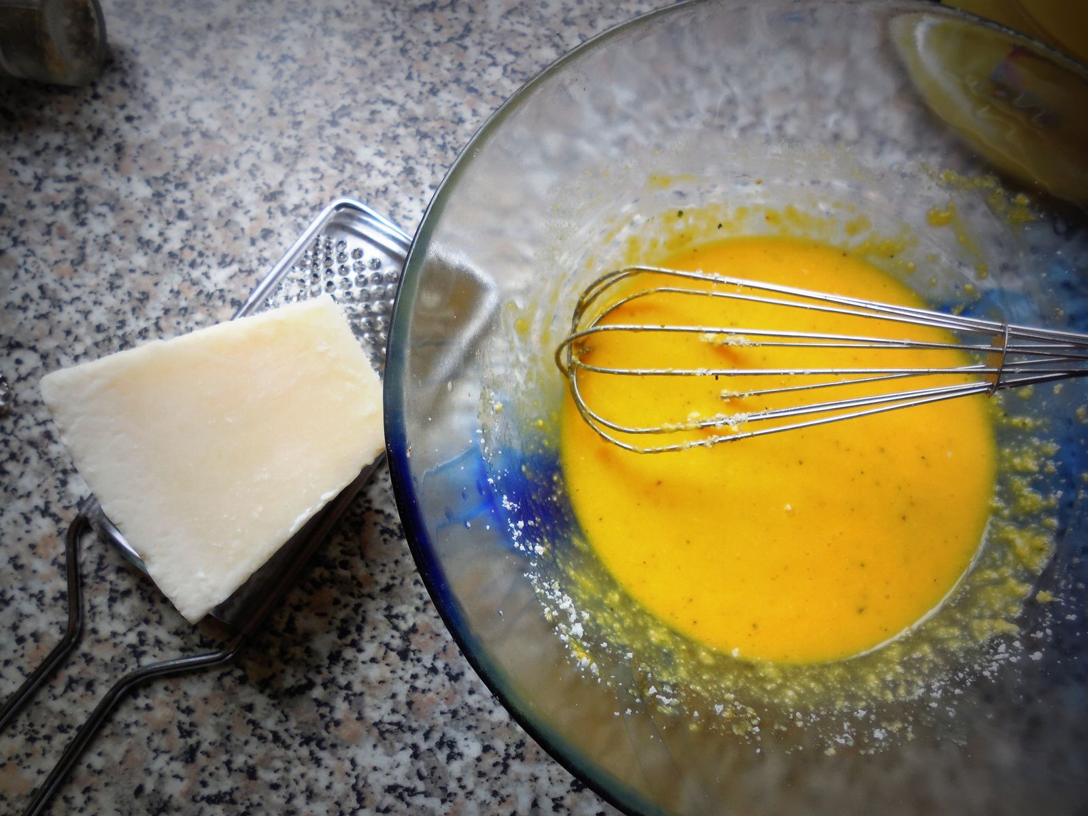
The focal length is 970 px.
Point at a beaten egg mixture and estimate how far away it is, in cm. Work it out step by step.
Pixel: (779, 492)
Edge pixels: (587, 351), (952, 587)
Size in pixels = sqrt((952 - 587)^2 + (587 - 351)^2) = 435 px
Real size ≈ 13.5 cm
Distance = focal length * real size / size in pixels = 970 * 13.5 / 435 = 30.1 cm
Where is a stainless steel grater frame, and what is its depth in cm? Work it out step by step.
Pixel: (367, 302)
Edge pixels: (220, 619), (367, 208)
Size in pixels = sqrt((367 - 220)^2 + (619 - 208)^2) = 436 px
Real size ≈ 14.0 cm
Distance = focal length * real size / size in pixels = 970 * 14.0 / 436 = 31.1 cm
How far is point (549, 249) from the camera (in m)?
0.296
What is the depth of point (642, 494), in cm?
29.9
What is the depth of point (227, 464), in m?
0.274
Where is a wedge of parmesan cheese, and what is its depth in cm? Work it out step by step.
Pixel: (221, 442)
Edge pixels: (100, 500), (371, 370)
Size in pixels = sqrt((371 - 100)^2 + (500 - 370)^2) = 301 px
Real size ≈ 8.5 cm
Distance = focal length * real size / size in pixels = 970 * 8.5 / 301 = 27.4 cm
